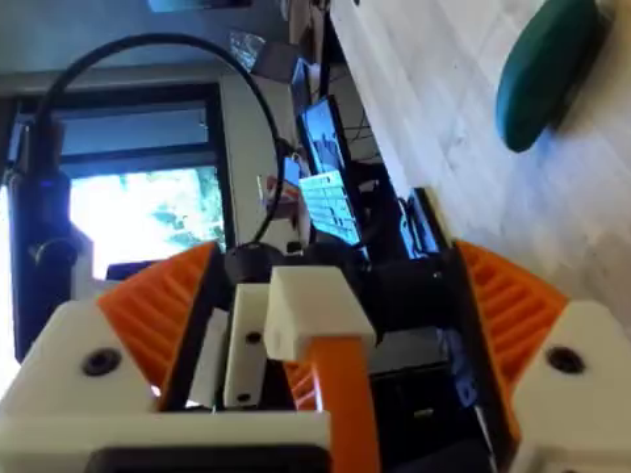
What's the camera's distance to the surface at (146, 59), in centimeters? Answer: 328 centimeters.
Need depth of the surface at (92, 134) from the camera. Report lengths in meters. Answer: 3.23 meters.
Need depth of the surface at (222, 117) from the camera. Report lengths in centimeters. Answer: 325 centimeters.
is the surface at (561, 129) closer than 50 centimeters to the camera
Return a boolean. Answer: True
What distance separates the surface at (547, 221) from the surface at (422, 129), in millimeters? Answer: 199 millimeters.
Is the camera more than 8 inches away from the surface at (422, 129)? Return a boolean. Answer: True
